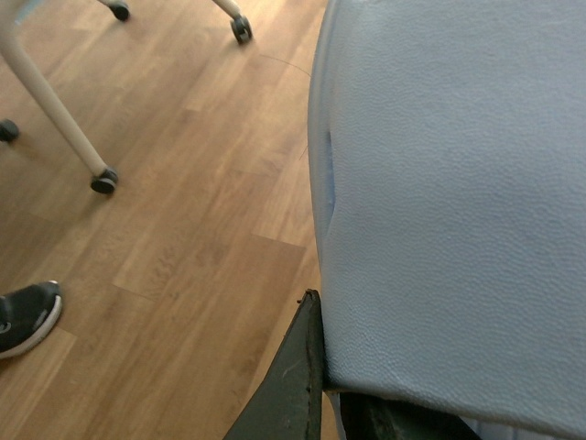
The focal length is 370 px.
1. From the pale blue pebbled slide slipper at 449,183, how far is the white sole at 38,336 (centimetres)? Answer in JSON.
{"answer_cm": 75.7}
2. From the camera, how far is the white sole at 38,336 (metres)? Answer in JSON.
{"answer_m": 0.624}
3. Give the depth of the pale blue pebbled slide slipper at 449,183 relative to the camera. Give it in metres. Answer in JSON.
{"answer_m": 0.059}
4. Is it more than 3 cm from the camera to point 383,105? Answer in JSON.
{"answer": true}
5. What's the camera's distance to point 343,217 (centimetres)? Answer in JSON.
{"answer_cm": 7.4}
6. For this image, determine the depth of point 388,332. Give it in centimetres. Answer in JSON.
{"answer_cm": 6.4}
